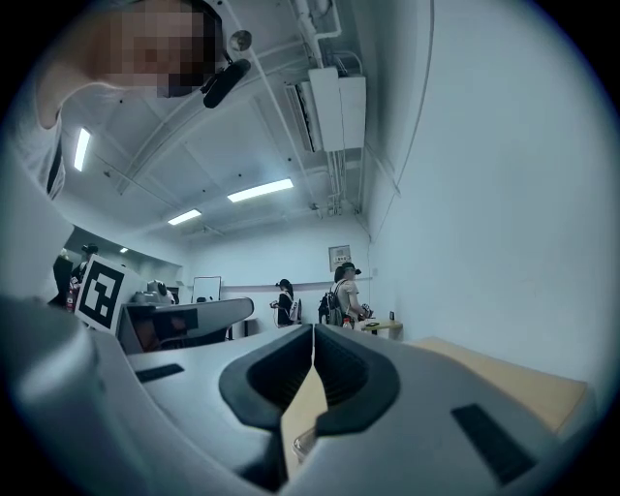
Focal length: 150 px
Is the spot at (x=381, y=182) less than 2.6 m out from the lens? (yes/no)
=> yes
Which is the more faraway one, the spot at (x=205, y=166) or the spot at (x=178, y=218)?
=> spot at (x=178, y=218)
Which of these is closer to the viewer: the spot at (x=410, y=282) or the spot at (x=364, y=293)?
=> spot at (x=410, y=282)
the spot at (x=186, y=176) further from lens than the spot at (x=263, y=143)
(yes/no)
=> yes
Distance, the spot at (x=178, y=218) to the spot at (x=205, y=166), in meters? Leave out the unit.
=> 1.48
